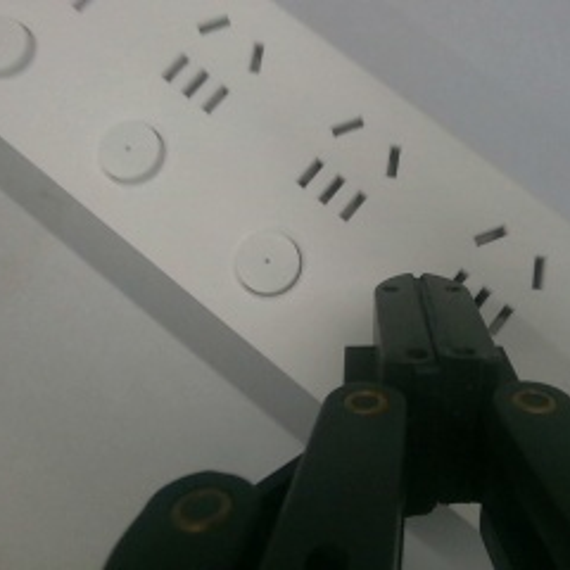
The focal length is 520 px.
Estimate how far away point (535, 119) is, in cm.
15.6
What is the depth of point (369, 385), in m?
0.076
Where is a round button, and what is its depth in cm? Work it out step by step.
Pixel: (267, 257)
Opposite edges: (236, 264), (300, 264)
Size in the image = 300 − 236 = 64 px
True size ≈ 1.4 cm
Distance from the camera = focal length × true size ÷ size in the image = 520 × 1.4 ÷ 64 = 11.4 cm
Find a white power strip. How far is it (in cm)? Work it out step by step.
Pixel: (288, 188)
Opposite edges: (204, 304), (372, 79)
Size in the image = √((372 − 204)² + (304 − 79)²) = 281 px
True size ≈ 6.5 cm
Distance from the camera = focal length × true size ÷ size in the image = 520 × 6.5 ÷ 281 = 12.0 cm
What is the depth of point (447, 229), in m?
0.117
